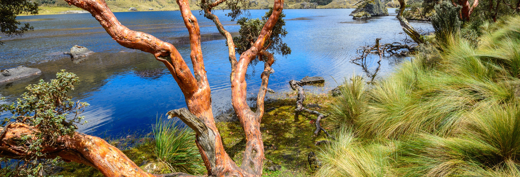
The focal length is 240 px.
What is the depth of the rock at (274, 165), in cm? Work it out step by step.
Opposite edges: (265, 160), (281, 168)
Actual size: about 35.5 cm
Size in pixels = sqrt((281 - 265)^2 + (168 - 160)^2) = 18 px
Depth = focal length * actual size / size in pixels = 240 * 35.5 / 18 = 473.3 cm
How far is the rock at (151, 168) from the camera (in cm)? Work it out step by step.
Opposite edges: (140, 166), (160, 169)
Actual size: about 39.1 cm
Size in pixels = sqrt((160 - 140)^2 + (169 - 166)^2) = 20 px
Depth = focal length * actual size / size in pixels = 240 * 39.1 / 20 = 469.2 cm
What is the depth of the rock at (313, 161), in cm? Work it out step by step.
Opposite edges: (308, 153), (318, 168)
Actual size: about 33.0 cm
Size in pixels = sqrt((318 - 308)^2 + (168 - 153)^2) = 18 px
Depth = focal length * actual size / size in pixels = 240 * 33.0 / 18 = 440.0 cm
